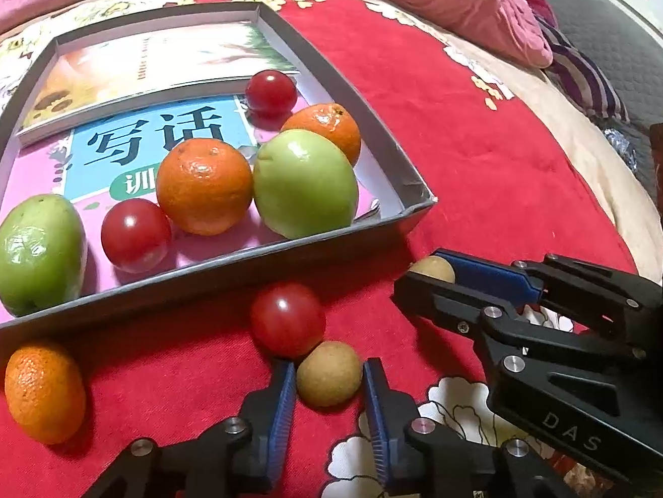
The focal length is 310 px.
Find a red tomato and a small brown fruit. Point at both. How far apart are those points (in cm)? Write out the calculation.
Red tomato: pixel (287, 318), depth ~ 11.0 cm
Small brown fruit: pixel (329, 374), depth ~ 11.2 cm
Difference across the image ~ 2.6 cm
Depth difference = 11.2 - 11.0 = 0.2 cm
Straight-line distance = sqrt(difference across the image**2 + depth difference**2) = sqrt(2.6**2 + 0.2**2) = 2.6 cm
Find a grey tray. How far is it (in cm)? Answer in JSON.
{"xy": [178, 289], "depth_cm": 9.7}
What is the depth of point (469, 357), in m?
0.14
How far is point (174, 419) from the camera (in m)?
0.10
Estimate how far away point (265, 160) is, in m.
0.11
